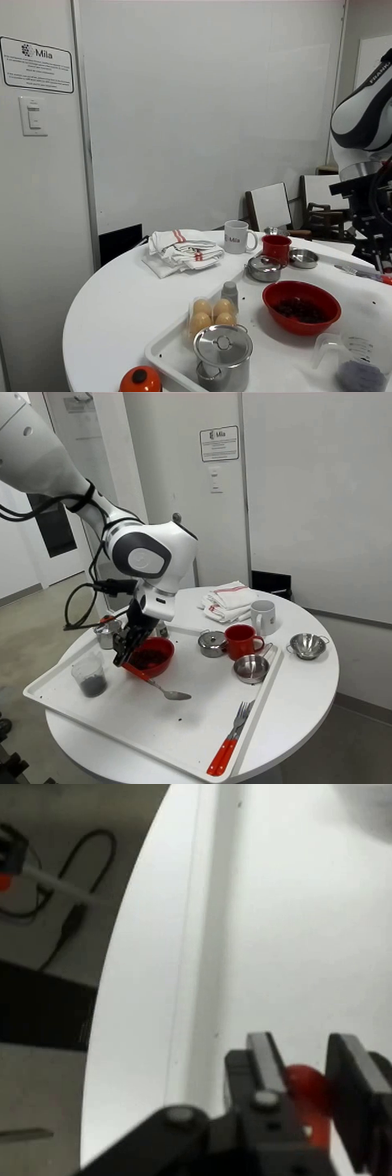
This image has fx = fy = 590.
How far from the camera would you say the spoon seen at (309, 1087) is? Reply in plain English. I'd say 0.162 m.
What depth would a depth sensor at the camera report for the surface at (181, 969)? Reply in plain English. Maybe 0.336 m.
Depth of the surface at (195, 838) from the viewer? Reply in plain English. It's 0.345 m away.
Compute the depth of the surface at (266, 960) in camera coordinates. Reply in plain English. About 0.337 m from the camera.
Find the depth of the surface at (210, 1122). Reply in plain English. The camera is 0.123 m from the surface at (210, 1122).
In this picture, how far from the camera is the surface at (193, 1041)? Reply in plain English. The camera is 0.329 m from the surface at (193, 1041).
Does the camera see the surface at (28, 887) from a shorter distance than the surface at (305, 958)? nope
Let me check the distance from the spoon seen at (309, 1087) to the surface at (181, 969). Reply in plain English. About 0.182 m, straight-line.
